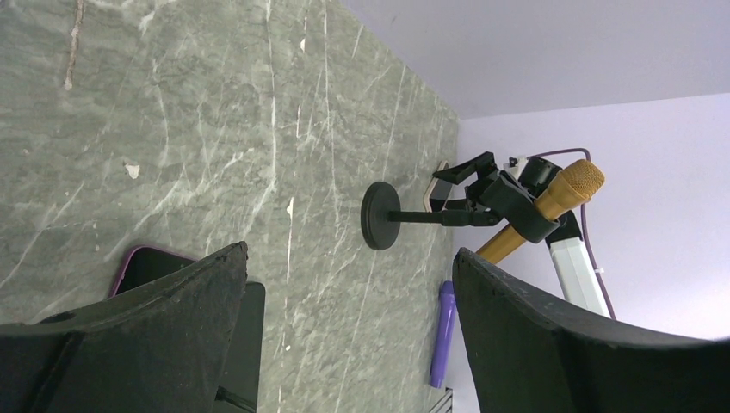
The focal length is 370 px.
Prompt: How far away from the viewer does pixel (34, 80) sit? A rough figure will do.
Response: It's roughly 23 cm from the lens.

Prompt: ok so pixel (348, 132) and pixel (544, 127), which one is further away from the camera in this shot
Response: My answer is pixel (544, 127).

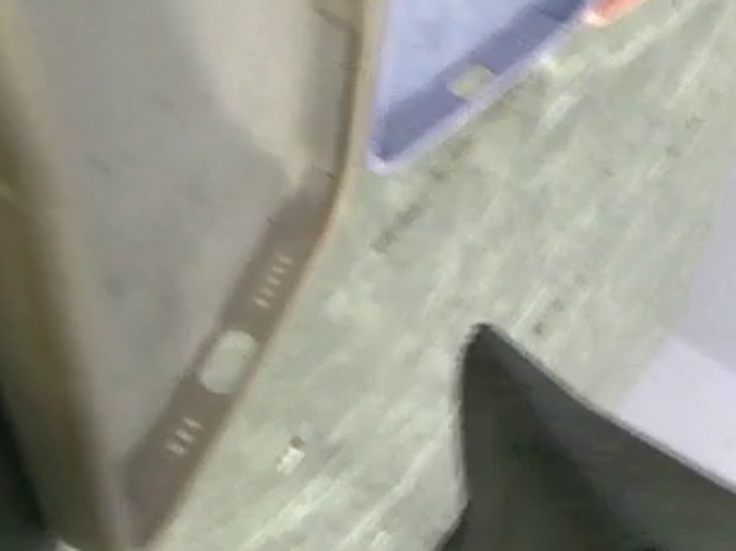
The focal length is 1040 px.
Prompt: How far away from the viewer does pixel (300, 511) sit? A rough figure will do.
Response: It's roughly 31 cm from the lens.

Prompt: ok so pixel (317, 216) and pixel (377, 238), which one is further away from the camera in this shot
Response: My answer is pixel (377, 238).

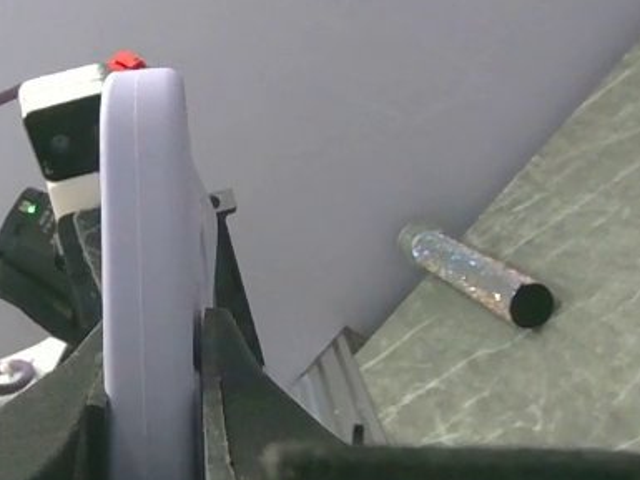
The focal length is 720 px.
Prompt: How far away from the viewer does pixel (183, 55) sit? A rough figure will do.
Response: It's roughly 70 cm from the lens.

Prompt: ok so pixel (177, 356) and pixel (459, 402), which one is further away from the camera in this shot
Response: My answer is pixel (459, 402).

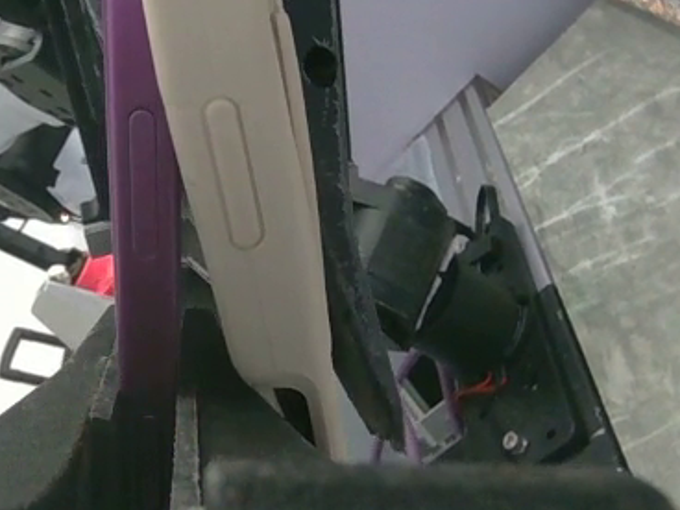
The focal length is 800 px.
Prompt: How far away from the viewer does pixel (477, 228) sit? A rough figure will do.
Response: It's roughly 62 cm from the lens.

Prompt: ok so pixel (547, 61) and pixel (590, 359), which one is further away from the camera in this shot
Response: My answer is pixel (547, 61).

